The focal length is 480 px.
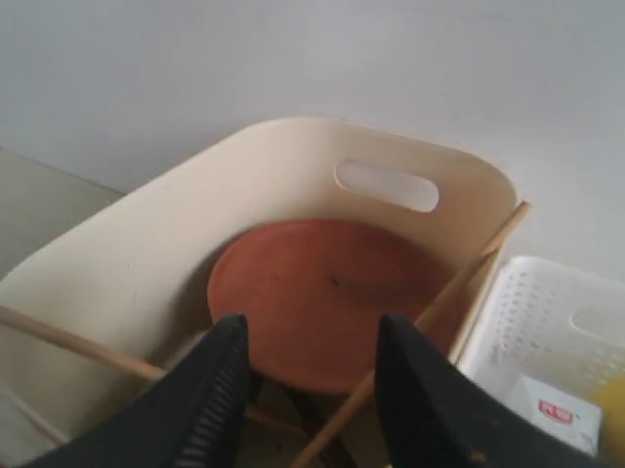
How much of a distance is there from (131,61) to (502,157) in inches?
11.94

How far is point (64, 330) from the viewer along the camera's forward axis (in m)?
0.23

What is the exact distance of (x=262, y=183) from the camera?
0.34 metres

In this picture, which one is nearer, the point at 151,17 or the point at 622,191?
the point at 622,191

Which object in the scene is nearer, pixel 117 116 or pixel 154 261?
pixel 154 261

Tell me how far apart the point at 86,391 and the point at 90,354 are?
0.97 inches

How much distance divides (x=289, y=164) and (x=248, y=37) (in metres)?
0.09

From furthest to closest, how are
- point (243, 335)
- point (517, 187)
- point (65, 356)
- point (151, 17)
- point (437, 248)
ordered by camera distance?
point (151, 17) > point (437, 248) > point (517, 187) > point (65, 356) > point (243, 335)

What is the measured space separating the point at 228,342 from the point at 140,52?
35.6 cm

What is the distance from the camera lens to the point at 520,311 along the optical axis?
313 mm

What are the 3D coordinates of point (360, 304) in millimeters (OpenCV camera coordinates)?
(31, 55, 293)

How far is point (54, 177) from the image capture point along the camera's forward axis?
21.73 inches

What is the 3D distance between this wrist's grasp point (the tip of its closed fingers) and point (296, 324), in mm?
159

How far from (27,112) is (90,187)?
0.10m

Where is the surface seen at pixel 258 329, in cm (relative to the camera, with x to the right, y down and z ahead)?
(-2.9, 6.4, 26.9)

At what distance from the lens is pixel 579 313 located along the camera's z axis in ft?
0.97

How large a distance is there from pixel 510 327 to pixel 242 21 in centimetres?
27.3

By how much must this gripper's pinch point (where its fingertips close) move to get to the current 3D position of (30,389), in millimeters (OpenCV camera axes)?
(-117, 39, 81)

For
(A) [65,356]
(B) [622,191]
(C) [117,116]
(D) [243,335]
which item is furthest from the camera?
(C) [117,116]

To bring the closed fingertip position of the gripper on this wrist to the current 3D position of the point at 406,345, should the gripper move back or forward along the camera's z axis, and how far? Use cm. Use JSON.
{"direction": "back", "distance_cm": 2.2}

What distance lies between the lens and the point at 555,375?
323 mm

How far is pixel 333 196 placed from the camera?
36.1cm

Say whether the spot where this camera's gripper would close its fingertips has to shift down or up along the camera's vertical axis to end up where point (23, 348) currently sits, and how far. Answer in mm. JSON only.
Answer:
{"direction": "down", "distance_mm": 22}

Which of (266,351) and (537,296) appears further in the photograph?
(537,296)

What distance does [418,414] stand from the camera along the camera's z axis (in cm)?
8.4

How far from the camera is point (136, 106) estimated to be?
17.07 inches

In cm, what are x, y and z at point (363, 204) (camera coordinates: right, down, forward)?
(3.9, -0.8, 35.3)
